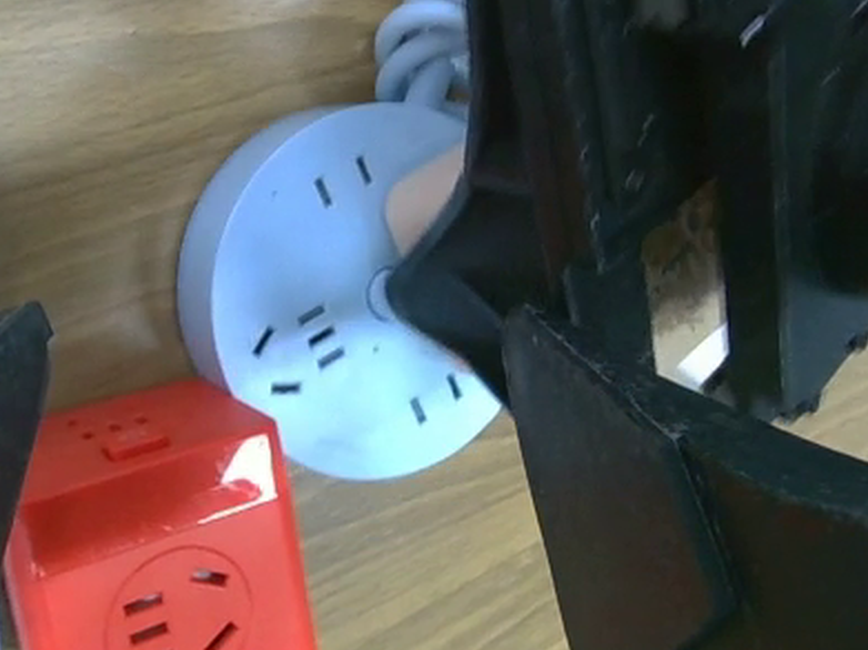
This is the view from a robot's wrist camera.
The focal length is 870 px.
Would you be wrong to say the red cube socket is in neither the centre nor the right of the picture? no
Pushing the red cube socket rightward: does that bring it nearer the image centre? yes
